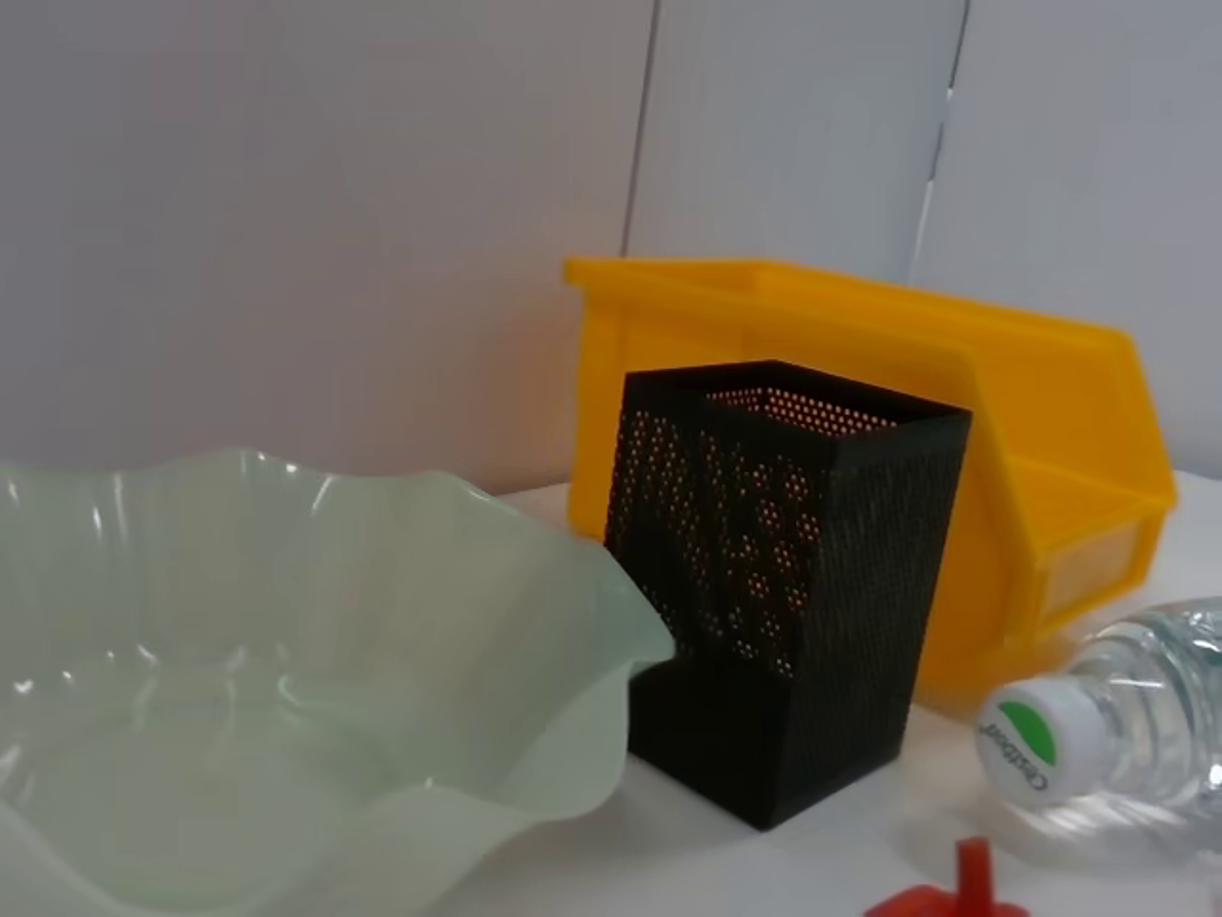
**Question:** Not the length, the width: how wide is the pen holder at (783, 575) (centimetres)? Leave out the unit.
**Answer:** 9.0

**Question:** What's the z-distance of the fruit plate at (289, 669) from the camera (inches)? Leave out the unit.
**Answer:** 13.8

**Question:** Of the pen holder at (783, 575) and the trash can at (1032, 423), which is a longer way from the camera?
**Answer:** trash can

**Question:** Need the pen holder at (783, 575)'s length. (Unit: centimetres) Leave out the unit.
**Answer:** 13.4

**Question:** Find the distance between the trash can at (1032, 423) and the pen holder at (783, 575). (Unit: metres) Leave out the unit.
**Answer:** 0.234

